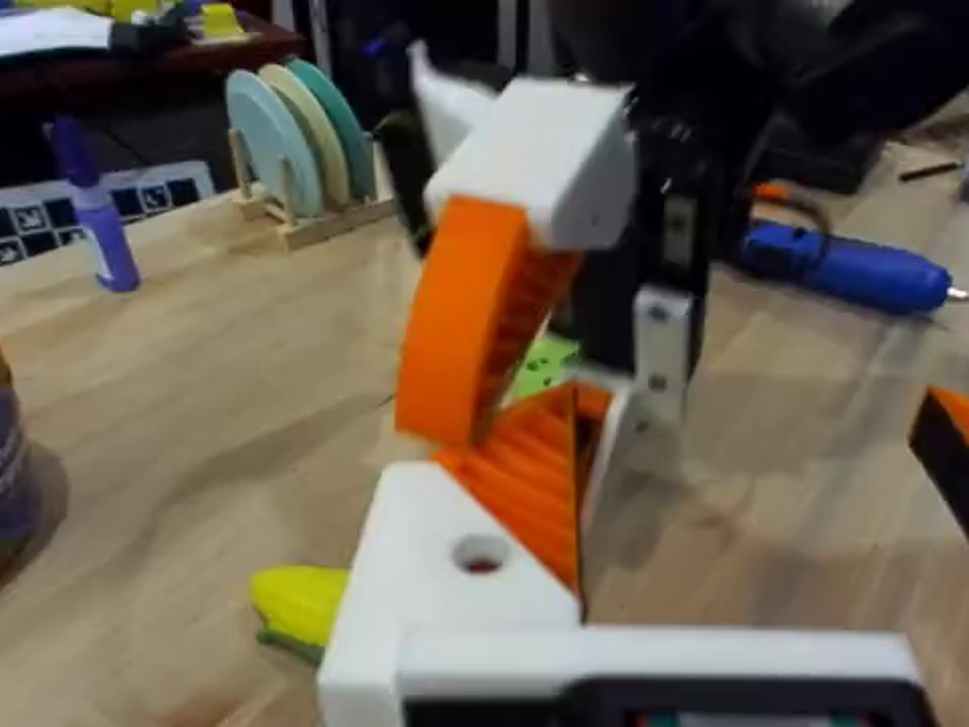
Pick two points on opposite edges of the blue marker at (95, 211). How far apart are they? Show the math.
Actual size ~ 11.8 cm
Endpoints: (62, 115), (123, 291)
Size in the image = sqrt((123 - 62)**2 + (291 - 115)**2) = 186 px
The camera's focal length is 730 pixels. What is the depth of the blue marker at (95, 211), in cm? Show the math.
Depth = focal length * actual size / size in the image = 730 * 11.8 / 186 = 46.3 cm
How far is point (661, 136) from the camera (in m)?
0.226
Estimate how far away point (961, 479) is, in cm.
17.5
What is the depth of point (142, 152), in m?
1.395
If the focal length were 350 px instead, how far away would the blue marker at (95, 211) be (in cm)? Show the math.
Depth = focal length * actual size / size in the image = 350 * 11.8 / 186 = 22.2 cm
